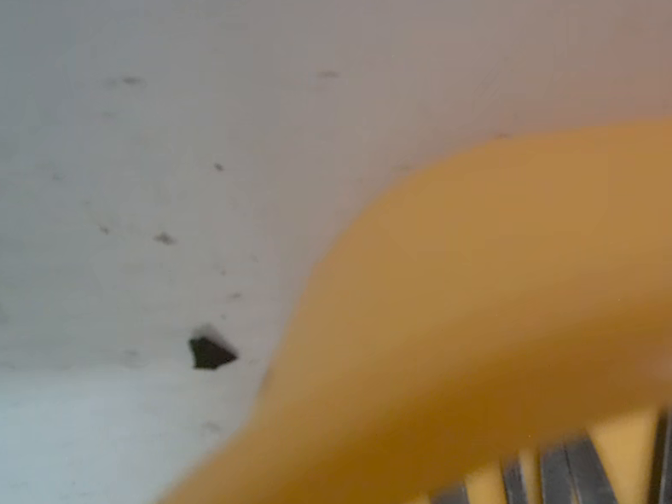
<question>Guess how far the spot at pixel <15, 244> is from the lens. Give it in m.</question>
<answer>~0.099 m</answer>
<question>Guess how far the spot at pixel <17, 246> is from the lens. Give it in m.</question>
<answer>~0.099 m</answer>
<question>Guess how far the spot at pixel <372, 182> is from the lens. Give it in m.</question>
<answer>~0.089 m</answer>
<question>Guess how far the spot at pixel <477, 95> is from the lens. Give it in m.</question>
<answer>~0.083 m</answer>
